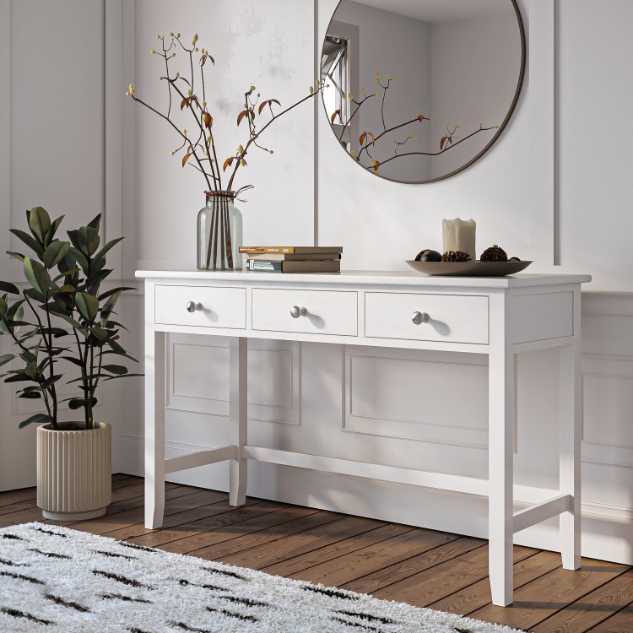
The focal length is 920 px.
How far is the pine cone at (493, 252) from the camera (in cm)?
253.9
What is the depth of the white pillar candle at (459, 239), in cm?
262.7
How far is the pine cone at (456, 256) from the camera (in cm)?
255.1
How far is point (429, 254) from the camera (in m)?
2.607
